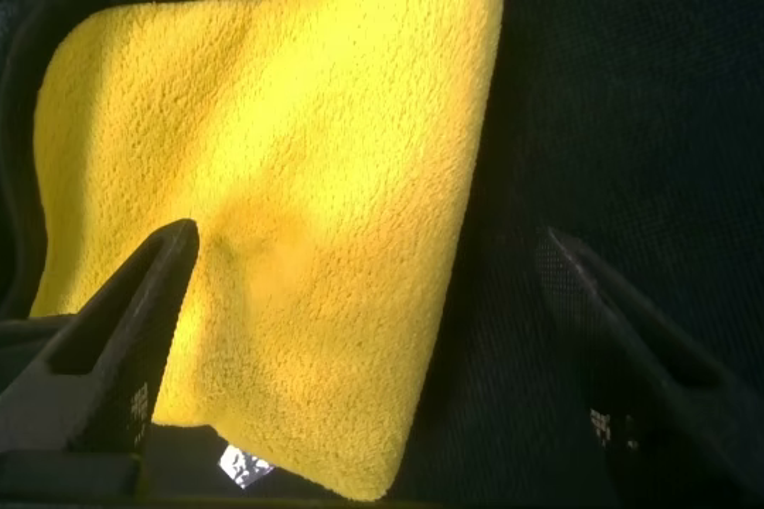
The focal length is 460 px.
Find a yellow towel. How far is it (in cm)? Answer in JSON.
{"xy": [287, 211], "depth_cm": 13.1}
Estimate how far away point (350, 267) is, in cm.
12.1
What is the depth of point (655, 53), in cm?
13.6
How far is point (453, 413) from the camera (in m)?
0.150
